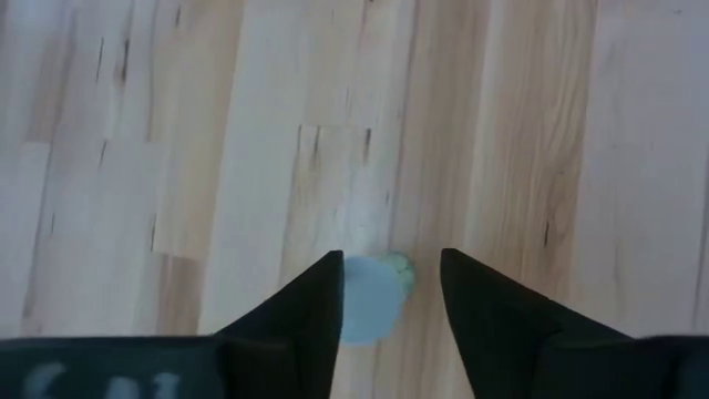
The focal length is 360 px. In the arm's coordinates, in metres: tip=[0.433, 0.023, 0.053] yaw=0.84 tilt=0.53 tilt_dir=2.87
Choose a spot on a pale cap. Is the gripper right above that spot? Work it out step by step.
Pale cap: pixel (371, 299)
Where the gripper would land: (390, 265)
Gap right in the image ≈ -0.006 m
Gap up in the image ≈ -0.010 m
Image right, in the arm's axes = (cos(yaw), sin(yaw)) = (cos(0.84), sin(0.84)) = (0.667, 0.745)
Image up, in the arm's axes = (-sin(yaw), cos(yaw)) = (-0.745, 0.667)
Move = gap right · image right + gap up · image up = -0.006 · (0.667, 0.745) + (-0.010) · (-0.745, 0.667) = (0.003, -0.011) m
New position = tip + move = (0.433, 0.023) + (0.003, -0.011) = (0.436, 0.012) m
Length of the move = √(0.003² + (-0.011)²) = 0.011 m
Lined up (within 0.02 m)? 0.011 < 0.02, so yes
